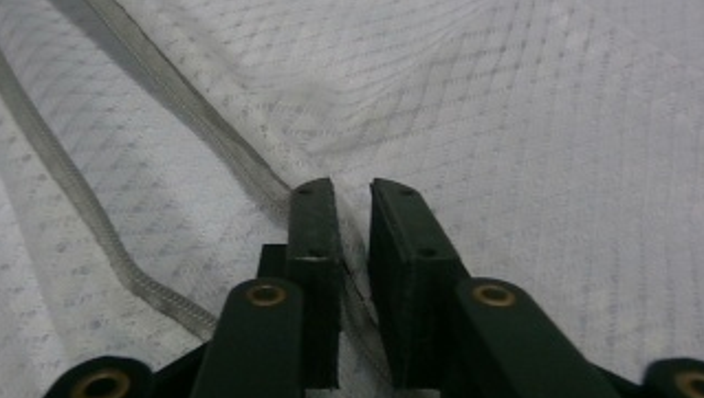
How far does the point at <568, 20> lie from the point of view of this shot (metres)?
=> approximately 0.150 metres
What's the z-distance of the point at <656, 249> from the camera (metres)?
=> approximately 0.120 metres
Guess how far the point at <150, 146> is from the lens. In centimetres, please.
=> approximately 10.5 centimetres
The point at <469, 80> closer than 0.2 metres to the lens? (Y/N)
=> Y
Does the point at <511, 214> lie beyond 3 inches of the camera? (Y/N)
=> Y
